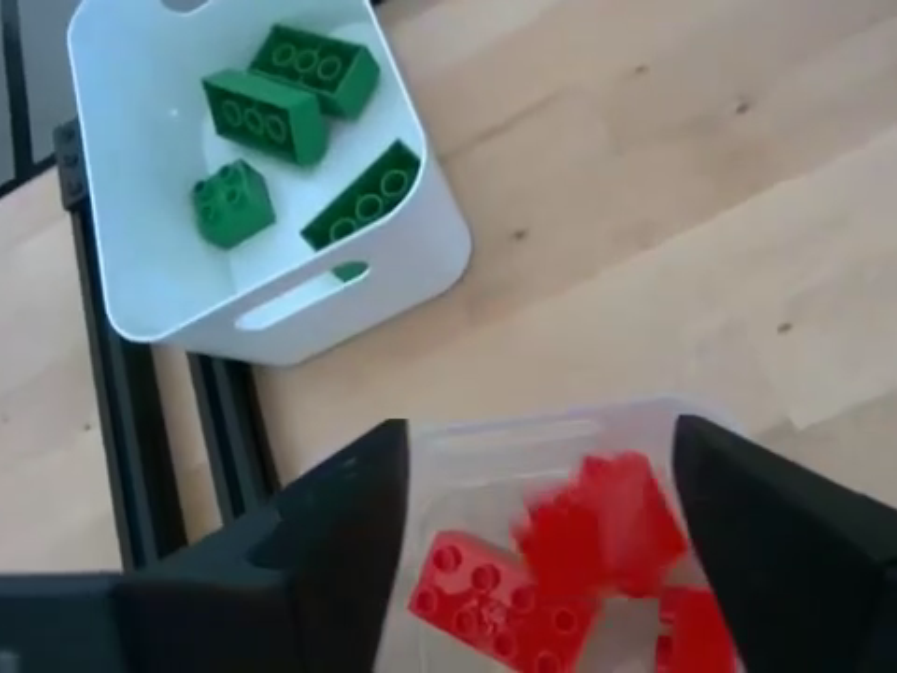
**If the green block at column 268, row 118 slides left in the image, does the sideways gap between it and the red block at column 475, row 597 get smaller?**
no

**Viewing this photo the right way up, on which side of the green block at column 268, row 118 does the red block at column 475, row 597 appear: right or left?**
right

**Within the frame, could more equal-width items be lined up side by side to the left of the green brick at column 230, row 199 than to its right?**
no

